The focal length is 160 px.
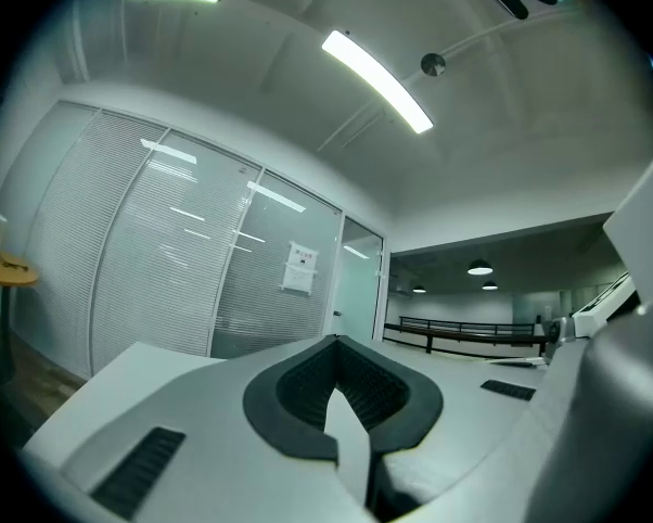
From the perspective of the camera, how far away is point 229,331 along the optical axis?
130.3 centimetres

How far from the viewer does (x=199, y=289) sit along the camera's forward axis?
1.201 m

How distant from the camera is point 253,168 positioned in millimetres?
1548

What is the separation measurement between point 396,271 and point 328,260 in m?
4.733

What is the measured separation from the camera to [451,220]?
6.756ft

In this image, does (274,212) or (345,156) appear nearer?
(274,212)

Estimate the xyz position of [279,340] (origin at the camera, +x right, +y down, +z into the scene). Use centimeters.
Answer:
(-48.8, 80.6, 156.6)

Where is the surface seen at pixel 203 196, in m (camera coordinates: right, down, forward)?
(-1.134, -0.586, 1.260)

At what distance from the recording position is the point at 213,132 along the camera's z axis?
1288 mm

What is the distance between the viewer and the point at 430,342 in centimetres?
199.6

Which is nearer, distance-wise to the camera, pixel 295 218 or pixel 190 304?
pixel 190 304

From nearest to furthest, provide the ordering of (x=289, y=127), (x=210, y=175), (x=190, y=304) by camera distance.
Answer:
(x=190, y=304)
(x=210, y=175)
(x=289, y=127)

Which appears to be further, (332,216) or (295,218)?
(332,216)

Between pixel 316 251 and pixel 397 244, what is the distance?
1643 millimetres

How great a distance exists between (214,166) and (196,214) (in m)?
0.521

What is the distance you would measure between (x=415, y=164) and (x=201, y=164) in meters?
3.234

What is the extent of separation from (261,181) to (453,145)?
2.975 meters

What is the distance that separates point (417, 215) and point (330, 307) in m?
2.160

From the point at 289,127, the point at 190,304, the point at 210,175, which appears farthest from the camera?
the point at 289,127

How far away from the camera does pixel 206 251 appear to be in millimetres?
1265

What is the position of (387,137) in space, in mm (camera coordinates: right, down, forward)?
(967, -2011, 2159)

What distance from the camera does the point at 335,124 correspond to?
204.5 cm

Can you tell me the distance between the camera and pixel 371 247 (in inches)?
105.50
